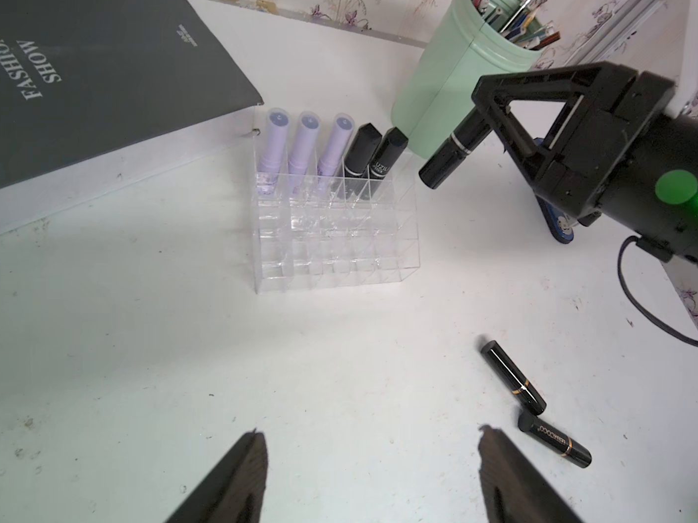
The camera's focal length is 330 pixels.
Question: Hooking the black lipstick tube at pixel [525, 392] and towing it leftward across the picture would take it which way, toward the centre or away from the centre?
Answer: toward the centre

Question: If I nudge the black lipstick tube horizontally to decrease its separation from the gripper, does it move right or left?
Answer: left

